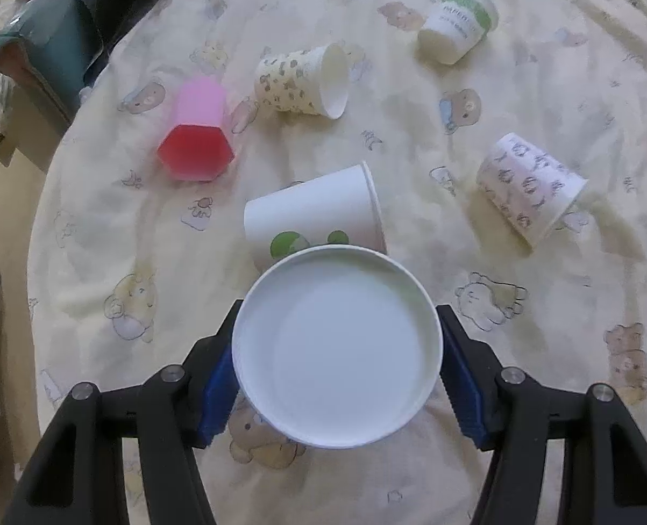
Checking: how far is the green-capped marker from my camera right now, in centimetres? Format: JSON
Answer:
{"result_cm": null}
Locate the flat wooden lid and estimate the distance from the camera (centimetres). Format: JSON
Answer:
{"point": null, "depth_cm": null}
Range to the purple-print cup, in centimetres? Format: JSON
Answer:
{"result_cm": 18.7}
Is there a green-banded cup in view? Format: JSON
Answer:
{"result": true}
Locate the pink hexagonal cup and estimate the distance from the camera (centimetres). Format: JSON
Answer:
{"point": [194, 138], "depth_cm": 23.5}
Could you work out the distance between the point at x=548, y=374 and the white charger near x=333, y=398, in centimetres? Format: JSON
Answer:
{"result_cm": null}
